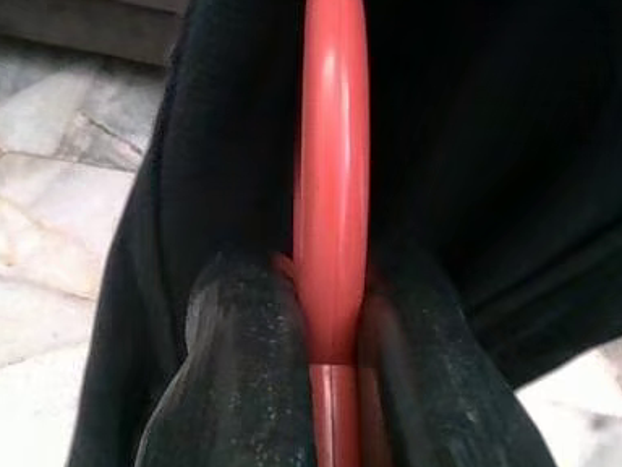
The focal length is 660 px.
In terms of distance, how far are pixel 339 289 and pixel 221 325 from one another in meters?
0.016

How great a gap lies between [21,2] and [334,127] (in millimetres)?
1028

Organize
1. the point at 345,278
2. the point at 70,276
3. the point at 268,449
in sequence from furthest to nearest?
the point at 70,276
the point at 345,278
the point at 268,449

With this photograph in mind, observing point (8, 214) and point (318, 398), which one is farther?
point (8, 214)

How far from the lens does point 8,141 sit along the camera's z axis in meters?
0.983

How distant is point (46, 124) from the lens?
1016mm

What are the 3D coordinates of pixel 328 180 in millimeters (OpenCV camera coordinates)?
(2, -6, 81)

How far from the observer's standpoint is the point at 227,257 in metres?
0.089

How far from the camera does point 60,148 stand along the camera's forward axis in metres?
0.992

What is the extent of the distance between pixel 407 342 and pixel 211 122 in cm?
5.0

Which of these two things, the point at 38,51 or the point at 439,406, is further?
the point at 38,51

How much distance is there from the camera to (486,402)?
0.064 metres

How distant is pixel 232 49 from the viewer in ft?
0.319

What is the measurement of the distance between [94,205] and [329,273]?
0.917m

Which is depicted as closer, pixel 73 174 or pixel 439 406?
pixel 439 406

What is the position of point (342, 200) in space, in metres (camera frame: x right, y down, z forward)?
(0.004, -0.004, 0.081)

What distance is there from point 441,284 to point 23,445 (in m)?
0.779

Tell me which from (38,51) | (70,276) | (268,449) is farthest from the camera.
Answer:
(38,51)

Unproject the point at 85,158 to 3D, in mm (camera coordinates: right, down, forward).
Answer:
(-347, -115, 986)

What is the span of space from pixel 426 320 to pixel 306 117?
3.0cm

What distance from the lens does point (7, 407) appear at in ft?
2.484

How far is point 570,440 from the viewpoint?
861mm

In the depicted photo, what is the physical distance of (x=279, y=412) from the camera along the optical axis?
0.060m
